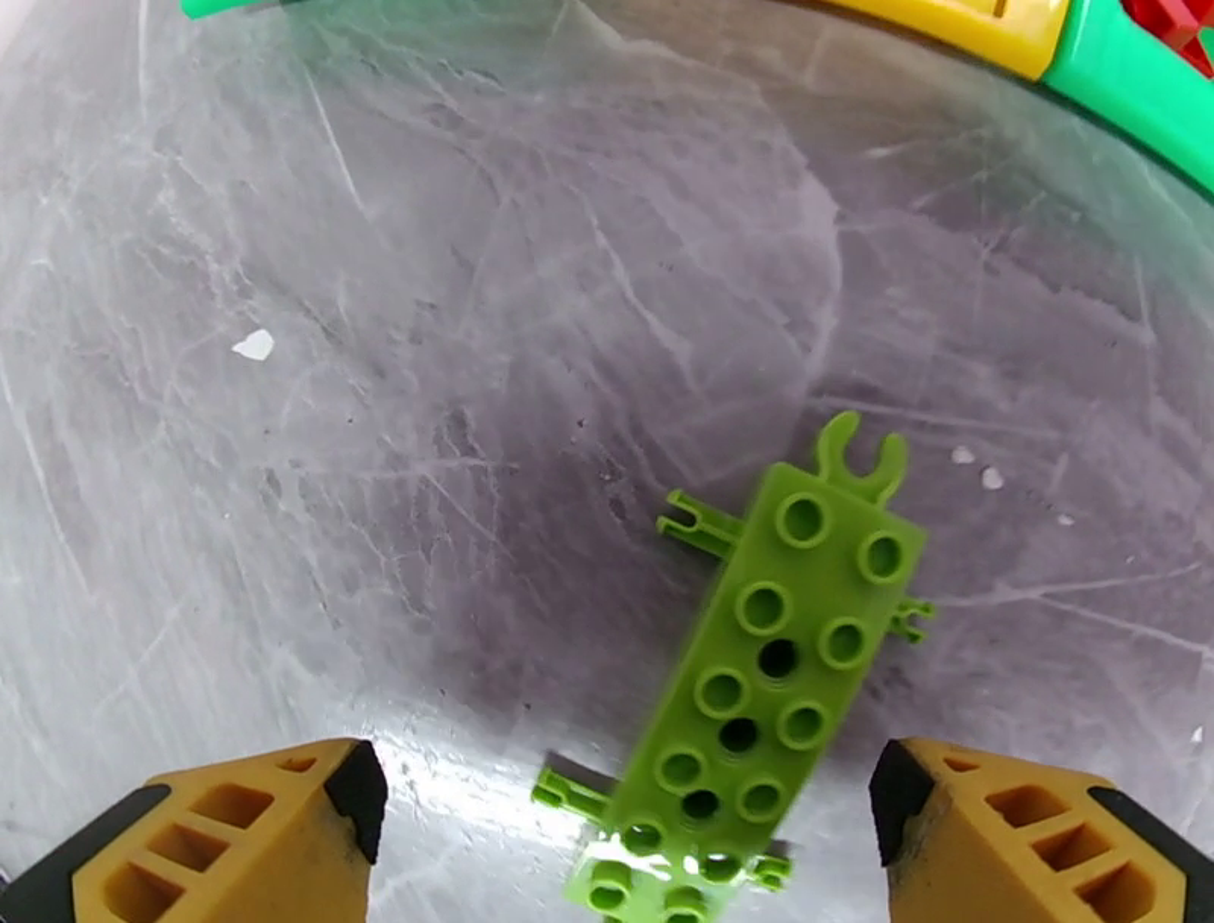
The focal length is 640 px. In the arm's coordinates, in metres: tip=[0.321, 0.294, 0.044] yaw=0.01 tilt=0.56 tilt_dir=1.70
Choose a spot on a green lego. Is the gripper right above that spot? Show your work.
Green lego: at (774, 636)
Where the gripper would land: (641, 753)
Offset right in the image ≈ 0.022 m
Offset up in the image ≈ 0.021 m
Image right, in the arm's axes = (cos(yaw), sin(yaw)) = (cos(0.01), sin(0.01)) = (1.000, 0.010)
Image up, in the arm's axes = (-sin(yaw), cos(yaw)) = (-0.010, 1.000)
Move = offset right × image right + offset up × image up = 0.022 × (1.000, 0.010) + 0.021 × (-0.010, 1.000) = (0.022, 0.021) m
New position = tip + move = (0.321, 0.294) + (0.022, 0.021) = (0.343, 0.315) m
Length of the move = √(0.022² + 0.021²) = 0.030 m
Lined up (within 0.02 m)? 0.030 ≥ 0.02, so no
